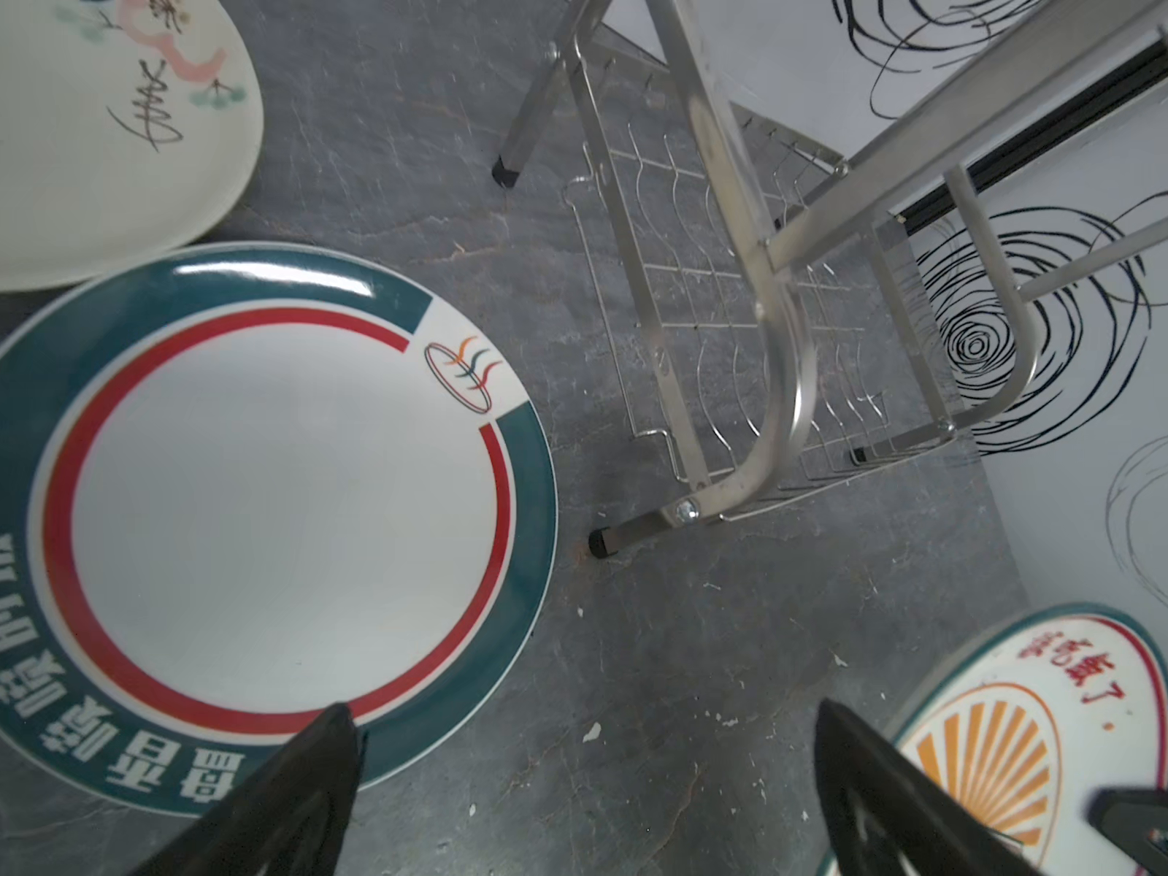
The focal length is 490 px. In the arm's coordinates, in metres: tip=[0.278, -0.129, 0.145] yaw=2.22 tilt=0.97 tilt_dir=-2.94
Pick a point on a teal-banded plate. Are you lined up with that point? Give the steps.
Teal-banded plate: pixel (236, 512)
Spot straight below the gripper: (410, 691)
Error right in the picture ≈ -0.070 m
Error up in the picture ≈ 0.061 m
Picture right, in the arm's axes = (cos(yaw), sin(yaw)) = (cos(2.22), sin(2.22)) = (-0.605, 0.797)
Picture up, in the arm's axes = (-sin(yaw), cos(yaw)) = (-0.797, -0.605)
Move = error right × picture right + error up × picture up = -0.070 × (-0.605, 0.797) + 0.061 × (-0.797, -0.605) = (-0.006, -0.093) m
New position = tip + move = (0.278, -0.129) + (-0.006, -0.093) = (0.272, -0.222) m
Distance to move = √((-0.006)² + (-0.093)²) = 0.093 m
Lined up (within 0.02 m)? 0.093 ≥ 0.02, so no
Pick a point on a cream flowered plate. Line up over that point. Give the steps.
Cream flowered plate: pixel (79, 125)
Spot straight below the gripper: (410, 691)
Error right in the picture ≈ -0.150 m
Error up in the picture ≈ 0.196 m
Picture right, in the arm's axes = (cos(yaw), sin(yaw)) = (cos(2.22), sin(2.22)) = (-0.605, 0.797)
Picture up, in the arm's axes = (-sin(yaw), cos(yaw)) = (-0.797, -0.605)
Move = error right × picture right + error up × picture up = -0.150 × (-0.605, 0.797) + 0.196 × (-0.797, -0.605) = (-0.065, -0.238) m
New position = tip + move = (0.278, -0.129) + (-0.065, -0.238) = (0.213, -0.367) m
Distance to move = √((-0.065)² + (-0.238)²) = 0.247 m
Lined up to begin with (within 0.02 m)? 0.247 ≥ 0.02, so no
